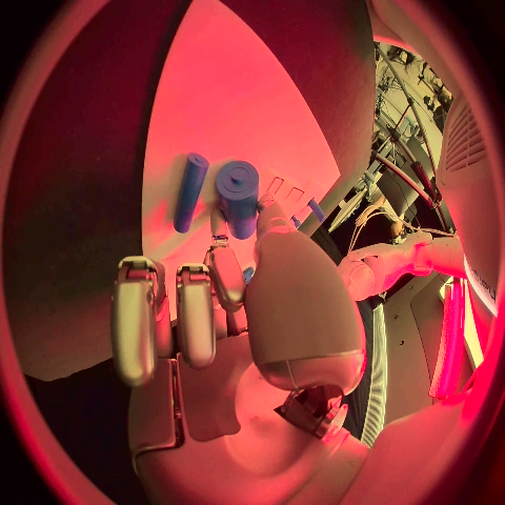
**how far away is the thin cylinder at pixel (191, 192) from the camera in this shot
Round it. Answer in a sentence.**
In camera coordinates, the thin cylinder at pixel (191, 192) has a depth of 0.09 m.

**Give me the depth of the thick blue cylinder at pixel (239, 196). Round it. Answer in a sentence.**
Along the camera's viewing axis, the thick blue cylinder at pixel (239, 196) is 0.10 m out.

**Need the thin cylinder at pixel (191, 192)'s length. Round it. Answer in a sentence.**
Along its longest axis, the thin cylinder at pixel (191, 192) measures 0.05 m.

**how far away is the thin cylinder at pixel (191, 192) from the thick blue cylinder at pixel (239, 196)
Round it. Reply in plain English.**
Straight-line distance, the thick blue cylinder at pixel (239, 196) to the thin cylinder at pixel (191, 192): 0.04 m.

